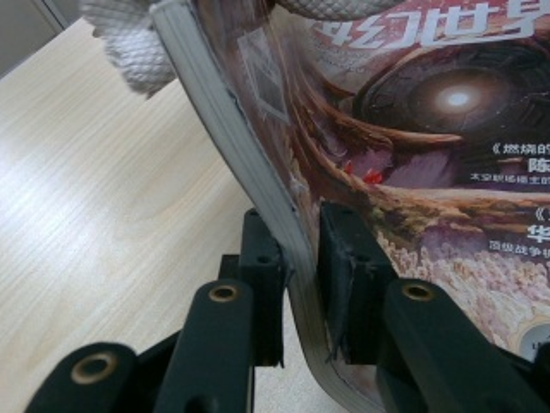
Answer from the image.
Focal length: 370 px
So how far away from us is the magazine at [452, 129] in this picture? Round it. Answer: Roughly 18 cm.
From the camera, how far is the spot at pixel [446, 224]? Round it. Answer: Roughly 15 cm.
Distance of the spot at pixel [52, 50] from the lens? Round it. Answer: Roughly 43 cm.
Could you check which is nearer to the camera, the spot at pixel [525, 179] or the spot at pixel [499, 110]? Answer: The spot at pixel [525, 179].
